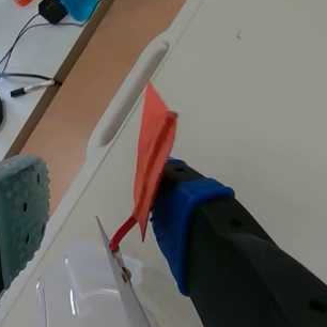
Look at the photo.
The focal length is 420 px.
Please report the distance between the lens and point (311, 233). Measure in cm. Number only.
22.8
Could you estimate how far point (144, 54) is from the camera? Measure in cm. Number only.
37.7
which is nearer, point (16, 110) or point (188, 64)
point (188, 64)
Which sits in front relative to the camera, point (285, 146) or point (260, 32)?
point (285, 146)
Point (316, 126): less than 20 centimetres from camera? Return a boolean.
false
